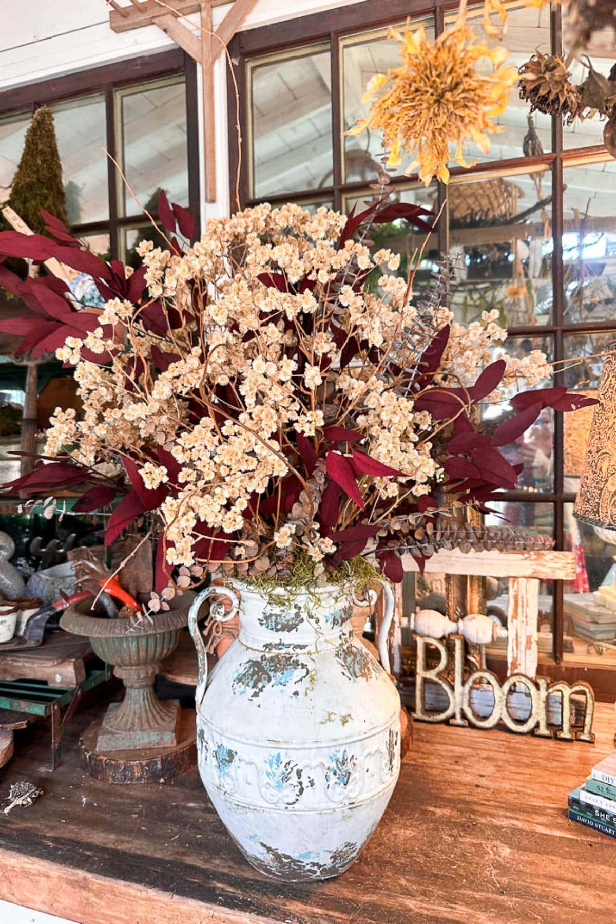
Question: The distressed white urn located at [297, 731] less wide than 0.5 feet?
Answer: no

Question: Depth reading at the weathered wood plank located at [498, 564]? Round it.
Answer: I'd estimate 5 feet.

Question: Is the breadth of the dried flower arrangement located at [438, 98] smaller than 0.6 feet?
Answer: yes

Question: Need the closer of the dried flower arrangement located at [438, 98] and the cast iron garden urn located at [134, 673] to the camera.
Answer: Going with the dried flower arrangement.

Question: How long is the distressed white urn located at [297, 731], as best you can tell? Round it.
Answer: It's about 1 foot long.

